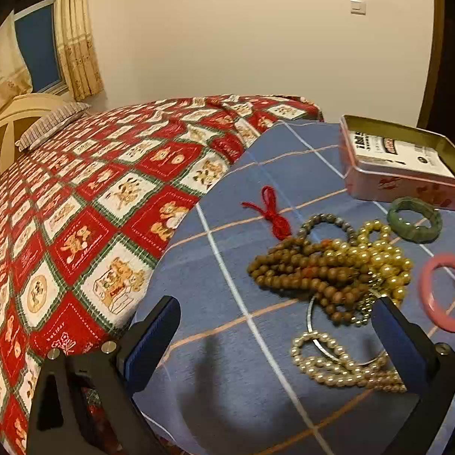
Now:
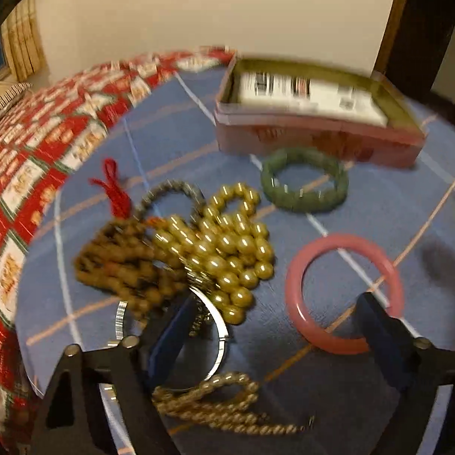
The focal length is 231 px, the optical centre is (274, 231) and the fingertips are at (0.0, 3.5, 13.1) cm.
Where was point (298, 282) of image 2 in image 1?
[426, 286]
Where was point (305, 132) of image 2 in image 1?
[414, 184]
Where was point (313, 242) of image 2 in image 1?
[429, 260]
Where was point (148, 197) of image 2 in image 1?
[308, 224]
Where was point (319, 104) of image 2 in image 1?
[405, 160]
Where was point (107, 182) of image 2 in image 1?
[265, 207]
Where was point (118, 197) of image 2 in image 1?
[279, 221]
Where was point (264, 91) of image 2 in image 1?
[363, 147]
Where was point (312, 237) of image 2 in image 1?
[426, 258]
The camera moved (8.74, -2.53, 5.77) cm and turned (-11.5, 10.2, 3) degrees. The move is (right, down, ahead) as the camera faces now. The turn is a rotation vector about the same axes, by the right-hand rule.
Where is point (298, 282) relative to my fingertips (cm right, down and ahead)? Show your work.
Match in image 1: (426, 286)
Lens distortion: too large to triangulate
Estimated depth: about 13.3 cm
Right of the camera = (x - centre x) * depth / focal length = (298 - 274) * 13.3 / 231 = 1.4 cm
Down from the camera = (y - centre y) * depth / focal length = (282 - 231) * 13.3 / 231 = 2.9 cm
Offset = (right, down, depth) - fingertips = (1.4, 2.9, 13.3) - (0.0, 3.5, 13.1) = (1.4, -0.6, 0.2) cm
If I closed now, would that point be between the fingertips? yes
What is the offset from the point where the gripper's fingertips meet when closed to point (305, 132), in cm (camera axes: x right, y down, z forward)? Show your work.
Match in image 1: (414, 184)
Lens distortion: too large to triangulate
Estimated depth: about 17.4 cm
Right of the camera: about 2.5 cm
Down from the camera: about -8.0 cm
Offset = (right, down, depth) - fingertips = (2.5, -8.0, 17.4) - (0.0, 3.5, 13.1) = (2.5, -11.5, 4.3) cm
If I closed now, would that point be between the fingertips? no
